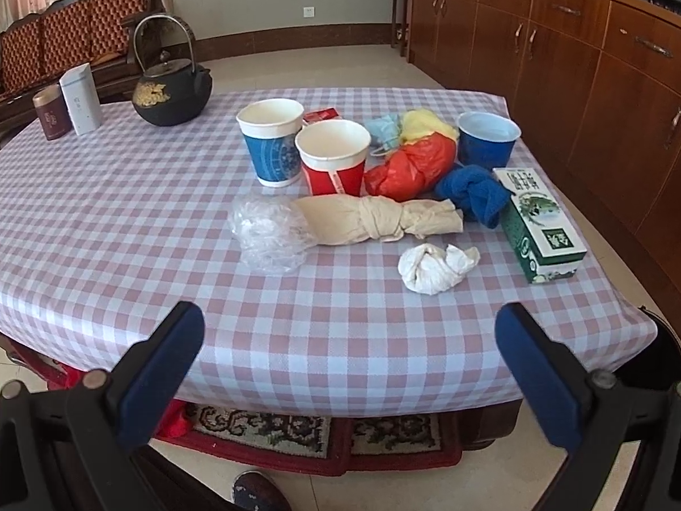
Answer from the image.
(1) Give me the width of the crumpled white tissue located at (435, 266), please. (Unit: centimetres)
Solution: 3.7 cm
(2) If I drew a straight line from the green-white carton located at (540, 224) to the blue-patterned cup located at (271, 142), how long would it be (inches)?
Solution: 10.9 in
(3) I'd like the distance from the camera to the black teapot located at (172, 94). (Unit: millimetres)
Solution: 484 mm
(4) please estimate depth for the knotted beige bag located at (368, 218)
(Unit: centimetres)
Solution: 30.1 cm
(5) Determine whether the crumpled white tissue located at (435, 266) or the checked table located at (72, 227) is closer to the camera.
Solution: The crumpled white tissue
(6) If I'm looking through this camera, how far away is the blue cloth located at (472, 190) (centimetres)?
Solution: 30.3 cm
